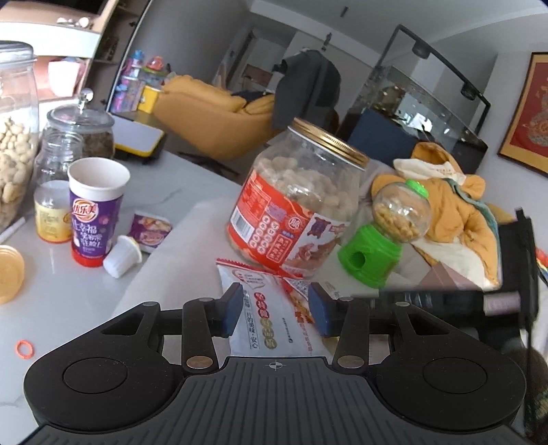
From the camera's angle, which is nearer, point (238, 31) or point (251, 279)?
point (251, 279)

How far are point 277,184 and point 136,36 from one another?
2.782m

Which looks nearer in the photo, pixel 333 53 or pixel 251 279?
pixel 251 279

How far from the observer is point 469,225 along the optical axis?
0.951 m

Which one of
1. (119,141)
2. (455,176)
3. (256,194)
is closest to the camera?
(256,194)

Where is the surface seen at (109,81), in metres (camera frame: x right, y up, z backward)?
(-1.473, 1.280, -1.647)

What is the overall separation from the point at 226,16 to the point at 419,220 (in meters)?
4.482

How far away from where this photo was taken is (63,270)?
240 mm

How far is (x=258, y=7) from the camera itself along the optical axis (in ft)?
11.726

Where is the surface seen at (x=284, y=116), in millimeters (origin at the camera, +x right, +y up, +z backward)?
(42, 532, -1164)

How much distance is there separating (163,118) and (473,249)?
165.8 centimetres

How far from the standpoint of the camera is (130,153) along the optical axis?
56.6cm

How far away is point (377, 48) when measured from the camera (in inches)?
136.37

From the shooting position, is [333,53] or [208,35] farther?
[333,53]

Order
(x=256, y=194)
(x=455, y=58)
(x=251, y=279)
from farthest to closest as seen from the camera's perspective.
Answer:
1. (x=455, y=58)
2. (x=256, y=194)
3. (x=251, y=279)

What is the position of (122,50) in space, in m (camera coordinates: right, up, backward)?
(-1.332, 1.524, -1.535)

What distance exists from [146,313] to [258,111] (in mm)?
1330

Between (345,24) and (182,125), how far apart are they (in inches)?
154.23

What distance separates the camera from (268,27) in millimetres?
3973

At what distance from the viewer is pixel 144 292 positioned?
0.159m

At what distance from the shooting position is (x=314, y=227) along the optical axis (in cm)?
22.5

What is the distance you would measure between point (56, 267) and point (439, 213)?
44.53 inches

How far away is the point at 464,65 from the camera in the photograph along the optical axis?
2179mm
